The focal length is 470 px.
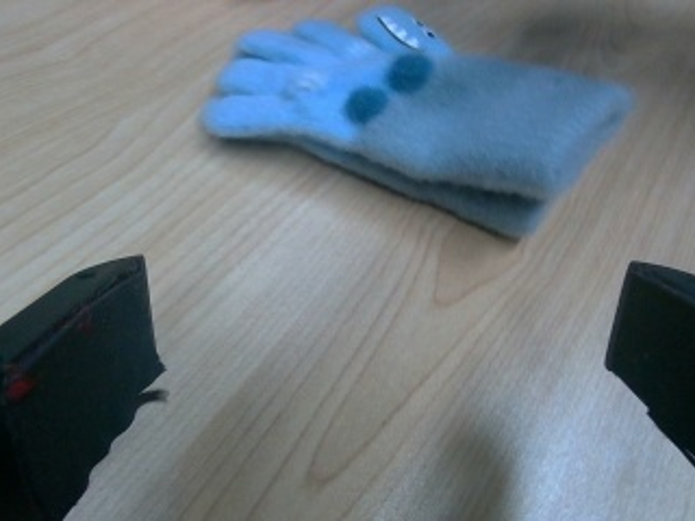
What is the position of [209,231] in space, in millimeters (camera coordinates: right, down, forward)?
(-43, -9, 145)

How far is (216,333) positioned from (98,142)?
89mm

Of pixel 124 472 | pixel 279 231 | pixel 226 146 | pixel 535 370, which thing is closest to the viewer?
pixel 124 472

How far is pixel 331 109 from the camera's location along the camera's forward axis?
154 mm

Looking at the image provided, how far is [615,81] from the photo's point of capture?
21.0 cm

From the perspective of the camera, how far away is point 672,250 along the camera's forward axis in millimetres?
156

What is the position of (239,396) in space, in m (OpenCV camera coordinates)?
(-0.027, 0.034, 0.116)

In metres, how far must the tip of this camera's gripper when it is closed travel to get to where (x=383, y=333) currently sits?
0.020

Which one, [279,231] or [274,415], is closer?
[274,415]

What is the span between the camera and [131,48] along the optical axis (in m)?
0.197

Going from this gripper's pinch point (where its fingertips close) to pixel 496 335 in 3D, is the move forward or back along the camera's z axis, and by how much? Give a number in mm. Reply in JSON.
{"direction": "forward", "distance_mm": 18}

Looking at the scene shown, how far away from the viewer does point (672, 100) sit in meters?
0.205

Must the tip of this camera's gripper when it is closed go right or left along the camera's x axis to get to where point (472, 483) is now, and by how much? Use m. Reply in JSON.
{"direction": "right", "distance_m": 0.022}

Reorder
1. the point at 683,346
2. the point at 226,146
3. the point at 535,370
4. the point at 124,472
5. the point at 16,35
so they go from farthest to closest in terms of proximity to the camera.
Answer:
1. the point at 16,35
2. the point at 226,146
3. the point at 535,370
4. the point at 124,472
5. the point at 683,346

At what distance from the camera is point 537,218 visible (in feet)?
0.462

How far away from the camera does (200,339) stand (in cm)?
12.3

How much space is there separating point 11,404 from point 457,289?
112 mm

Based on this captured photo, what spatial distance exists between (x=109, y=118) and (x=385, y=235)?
11.1 centimetres

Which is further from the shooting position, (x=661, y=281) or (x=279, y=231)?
(x=279, y=231)

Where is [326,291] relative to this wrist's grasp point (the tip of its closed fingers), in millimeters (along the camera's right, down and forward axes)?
(-13, 1, 22)

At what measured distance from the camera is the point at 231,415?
113 mm

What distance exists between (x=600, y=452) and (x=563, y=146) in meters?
0.080

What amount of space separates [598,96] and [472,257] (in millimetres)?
62

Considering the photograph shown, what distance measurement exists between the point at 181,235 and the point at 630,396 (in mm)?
134

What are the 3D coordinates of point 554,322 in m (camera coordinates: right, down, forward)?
(0.059, 0.018, 0.136)

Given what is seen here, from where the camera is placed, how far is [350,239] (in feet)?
0.482

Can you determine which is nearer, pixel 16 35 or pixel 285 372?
pixel 285 372
